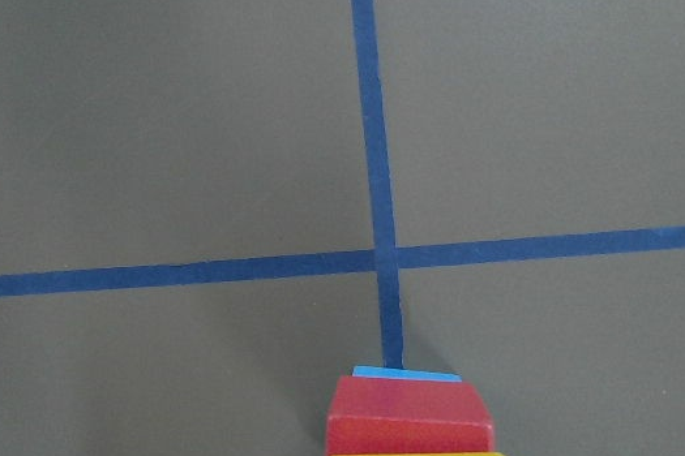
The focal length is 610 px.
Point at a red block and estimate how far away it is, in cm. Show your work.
Position in the image: (380, 416)
Endpoints: (328, 416), (487, 412)
Size in the image = √((487 − 328)² + (416 − 412)²) = 159 px
Physical size ≈ 5.3 cm
Depth = focal length × physical size ÷ size in the image = 610 × 5.3 ÷ 159 = 20.3 cm
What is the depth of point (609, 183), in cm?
27.3
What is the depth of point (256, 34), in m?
0.28
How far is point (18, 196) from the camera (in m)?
0.28
